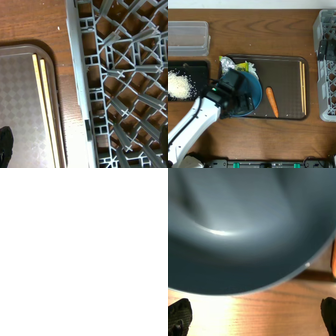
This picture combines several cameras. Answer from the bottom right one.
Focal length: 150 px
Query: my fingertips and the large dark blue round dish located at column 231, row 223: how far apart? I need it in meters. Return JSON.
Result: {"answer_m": 0.091}
